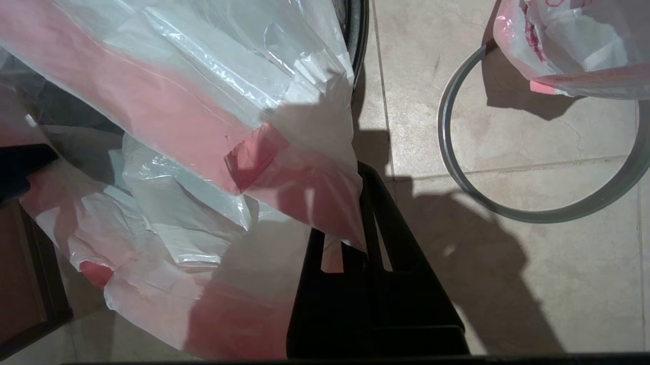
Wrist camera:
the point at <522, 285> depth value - 0.45 m
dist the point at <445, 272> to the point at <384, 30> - 0.35 m
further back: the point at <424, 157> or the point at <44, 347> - The point at <44, 347>
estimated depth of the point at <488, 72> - 0.42 m
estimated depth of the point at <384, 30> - 0.44 m
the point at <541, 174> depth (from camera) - 0.43 m
